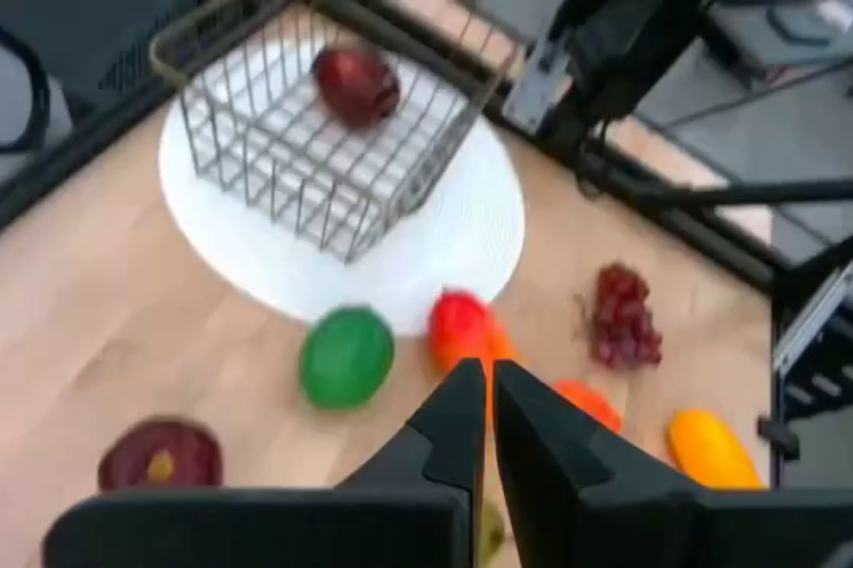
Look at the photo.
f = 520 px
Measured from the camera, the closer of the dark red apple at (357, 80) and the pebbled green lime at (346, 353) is the pebbled green lime.
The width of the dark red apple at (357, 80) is 6.9 cm.
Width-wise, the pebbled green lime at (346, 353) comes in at 6.8 cm.
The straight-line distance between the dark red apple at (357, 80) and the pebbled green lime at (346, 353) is 26.9 cm.
